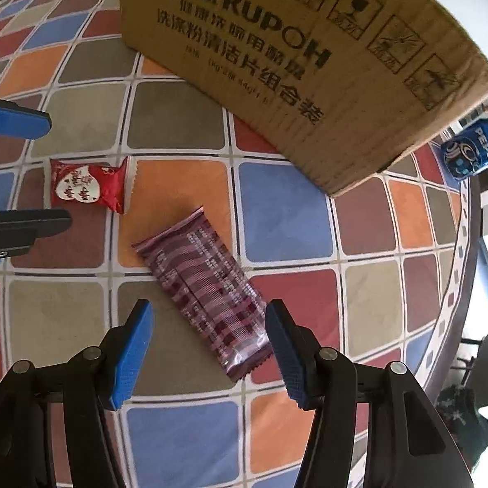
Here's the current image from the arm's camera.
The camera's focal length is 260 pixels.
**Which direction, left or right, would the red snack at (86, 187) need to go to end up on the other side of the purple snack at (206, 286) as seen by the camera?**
Right.

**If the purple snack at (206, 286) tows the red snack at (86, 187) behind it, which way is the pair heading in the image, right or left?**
Right.

